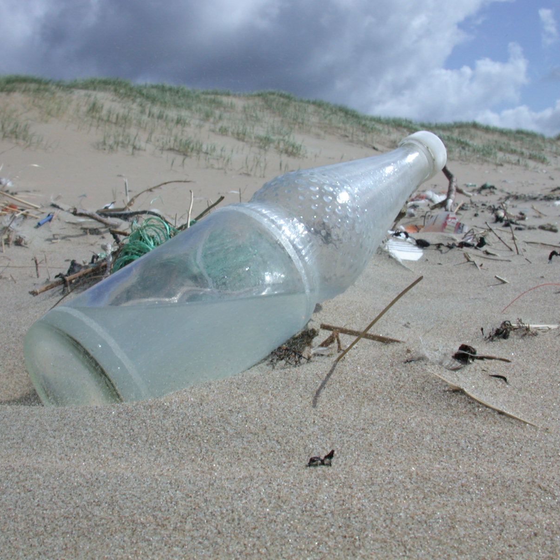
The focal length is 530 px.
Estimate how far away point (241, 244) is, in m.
0.353
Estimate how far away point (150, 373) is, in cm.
30.6
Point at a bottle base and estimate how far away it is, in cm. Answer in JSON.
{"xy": [65, 369], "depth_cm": 29.9}
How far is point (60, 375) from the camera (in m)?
0.301
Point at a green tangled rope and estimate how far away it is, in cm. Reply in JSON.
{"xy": [144, 241], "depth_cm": 48.9}
